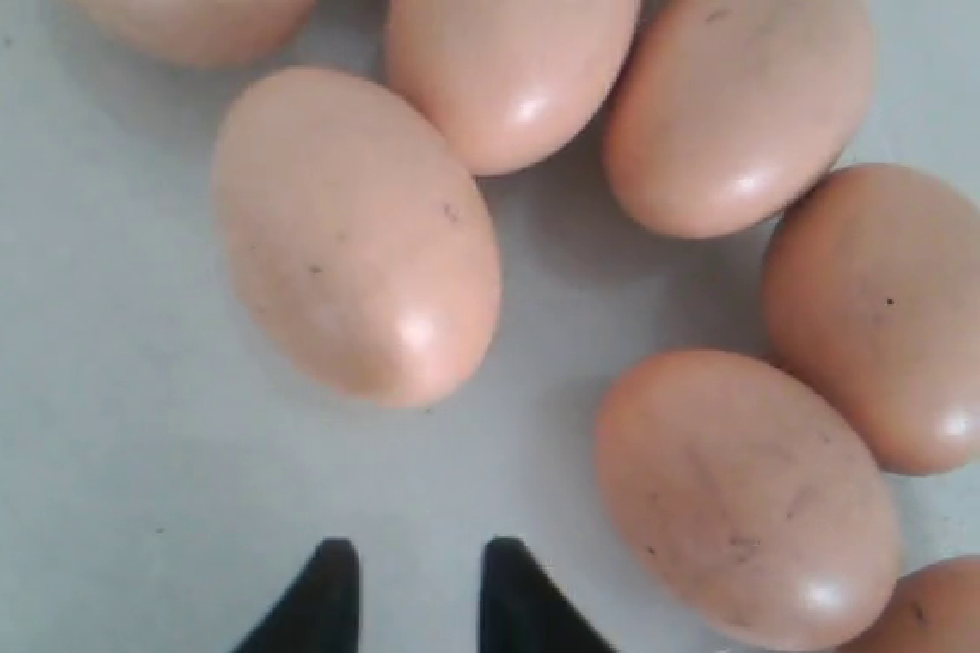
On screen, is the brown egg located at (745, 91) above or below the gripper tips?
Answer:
In the picture, the brown egg located at (745, 91) is above the gripper tips.
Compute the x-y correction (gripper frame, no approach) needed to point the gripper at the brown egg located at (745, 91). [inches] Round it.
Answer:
It's 2 inches right and 3 inches up in the gripper's frame.
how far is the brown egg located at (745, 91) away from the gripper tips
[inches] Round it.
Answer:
That's about 4 inches.
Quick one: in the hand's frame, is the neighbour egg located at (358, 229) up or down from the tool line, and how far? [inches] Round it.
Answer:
Shift 2 inches up.
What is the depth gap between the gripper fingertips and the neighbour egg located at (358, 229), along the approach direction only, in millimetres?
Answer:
18 millimetres forward.
